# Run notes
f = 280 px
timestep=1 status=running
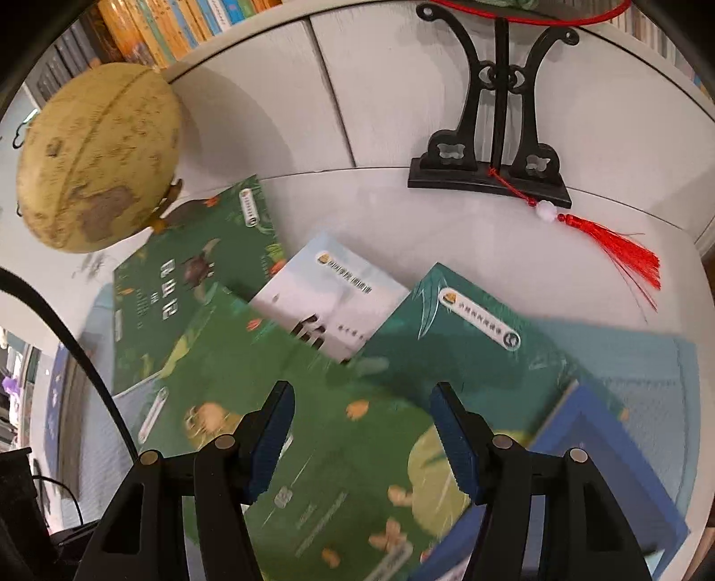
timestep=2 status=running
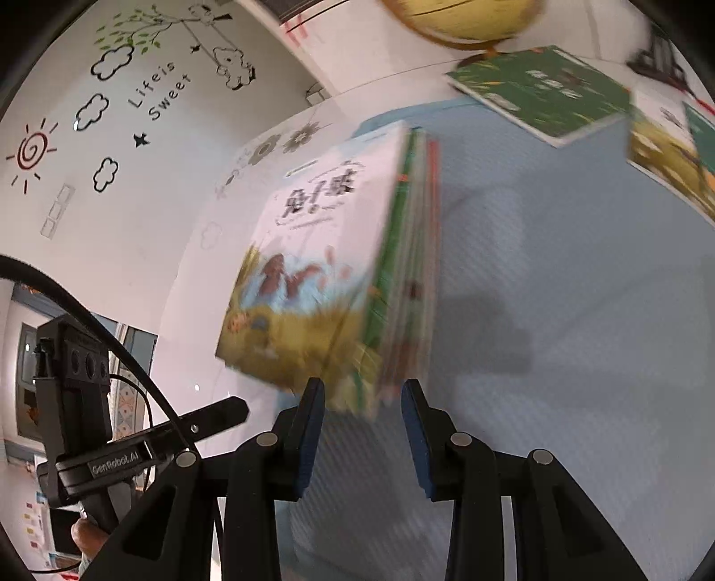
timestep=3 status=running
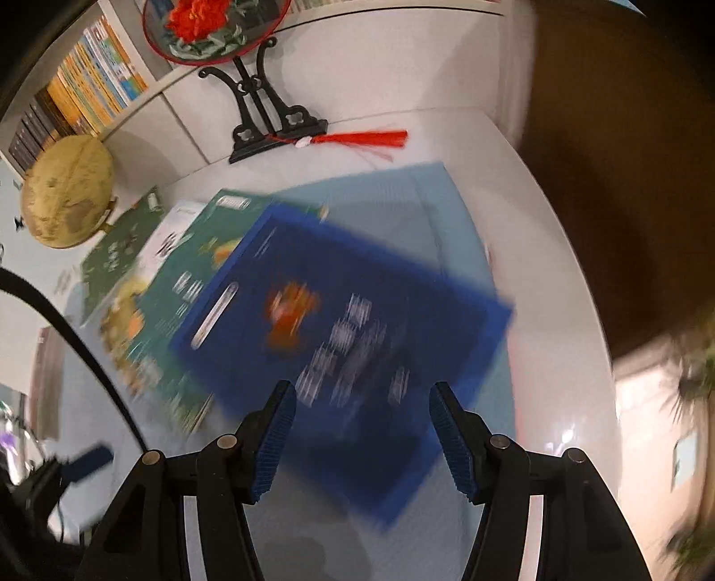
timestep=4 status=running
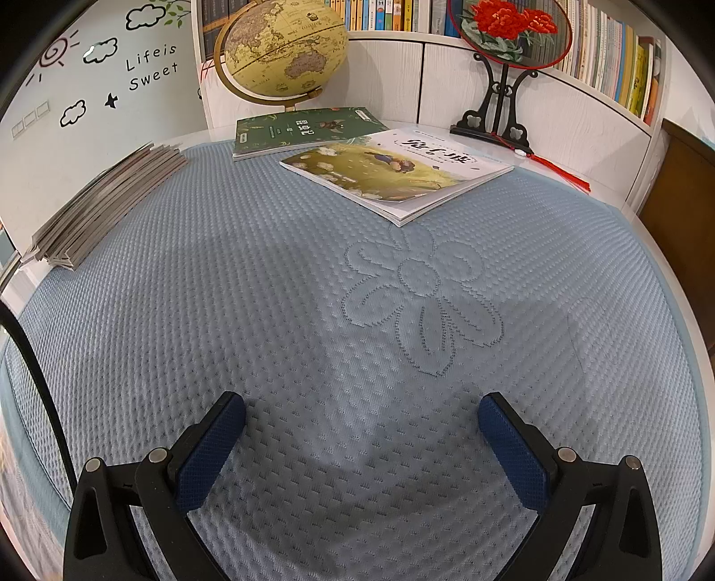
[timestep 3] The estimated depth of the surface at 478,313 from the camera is 15.5 cm.
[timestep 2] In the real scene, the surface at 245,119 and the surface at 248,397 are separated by 182.1 cm, point to point.
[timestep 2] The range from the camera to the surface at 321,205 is 20.0 cm.
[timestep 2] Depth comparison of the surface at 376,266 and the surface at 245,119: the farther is the surface at 245,119.
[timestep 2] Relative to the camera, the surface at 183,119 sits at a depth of 98.8 cm.
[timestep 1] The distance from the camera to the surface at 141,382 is 19.2 cm.
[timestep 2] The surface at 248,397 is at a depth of 24.2 cm.
